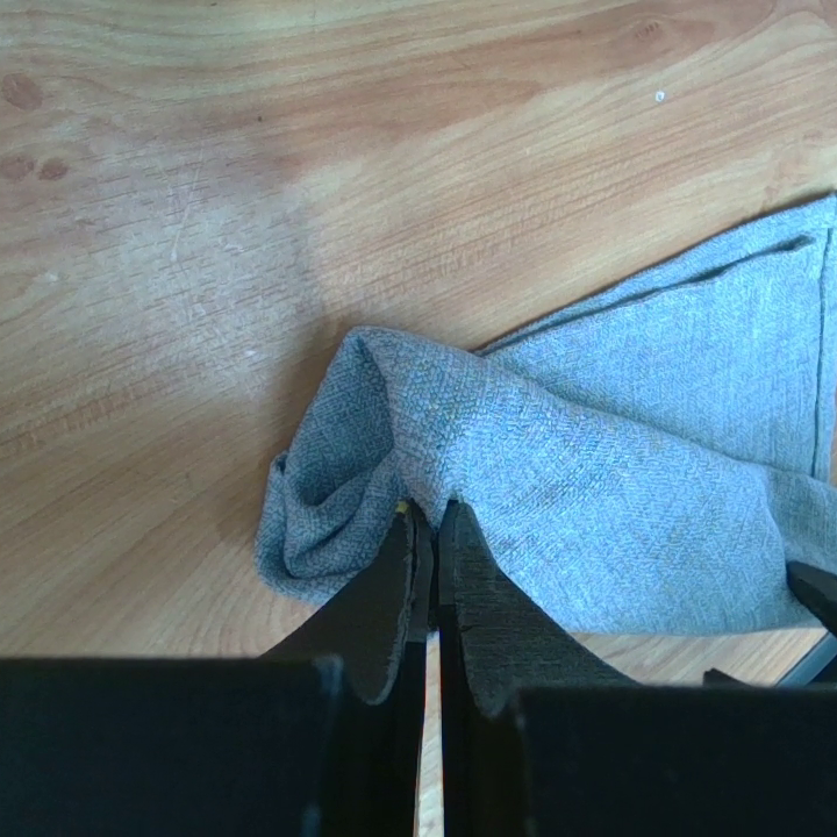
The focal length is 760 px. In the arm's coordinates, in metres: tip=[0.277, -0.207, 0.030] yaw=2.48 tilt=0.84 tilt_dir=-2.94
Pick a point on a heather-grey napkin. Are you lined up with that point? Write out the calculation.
Heather-grey napkin: at (664, 437)
Where the gripper would land if lowered vertically: (372, 485)
Offset right in the image ≈ 0.082 m
Offset up in the image ≈ 0.000 m
Image right, in the arm's axes = (cos(yaw), sin(yaw)) = (cos(2.48), sin(2.48)) = (-0.789, 0.614)
Image up, in the arm's axes = (-sin(yaw), cos(yaw)) = (-0.614, -0.789)
Move = offset right × image right + offset up × image up = 0.082 × (-0.789, 0.614) + 0.000 × (-0.614, -0.789) = (-0.065, 0.050) m
Target = tip + move = (0.277, -0.207) + (-0.065, 0.050) = (0.212, -0.157) m
Distance to move = √((-0.065)² + 0.050²) = 0.082 m
Lined up (within 0.02 m)? 0.082 ≥ 0.02, so no
